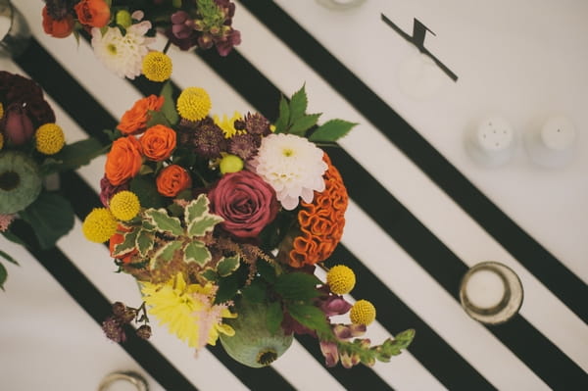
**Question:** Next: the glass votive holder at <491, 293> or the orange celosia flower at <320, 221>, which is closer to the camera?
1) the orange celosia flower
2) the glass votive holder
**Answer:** 1

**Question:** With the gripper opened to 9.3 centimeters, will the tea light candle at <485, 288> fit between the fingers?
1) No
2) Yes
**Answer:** 2

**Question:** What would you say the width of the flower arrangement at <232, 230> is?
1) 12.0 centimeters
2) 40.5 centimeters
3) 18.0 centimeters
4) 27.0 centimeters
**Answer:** 4

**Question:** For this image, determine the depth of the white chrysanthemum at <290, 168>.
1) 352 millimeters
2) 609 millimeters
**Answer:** 2

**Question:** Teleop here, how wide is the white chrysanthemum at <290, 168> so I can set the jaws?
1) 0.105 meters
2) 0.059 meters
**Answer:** 2

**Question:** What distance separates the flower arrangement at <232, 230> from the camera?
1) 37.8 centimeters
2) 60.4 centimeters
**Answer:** 2

